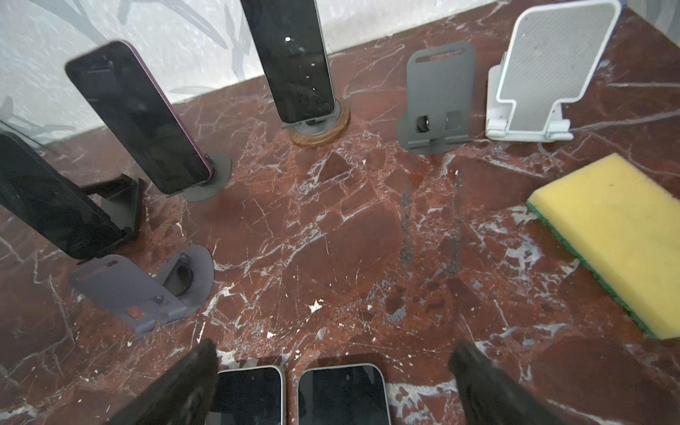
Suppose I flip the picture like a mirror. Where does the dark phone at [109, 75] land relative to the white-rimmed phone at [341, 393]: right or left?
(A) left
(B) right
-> B
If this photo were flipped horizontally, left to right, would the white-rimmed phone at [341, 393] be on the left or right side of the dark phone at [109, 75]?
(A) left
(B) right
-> A
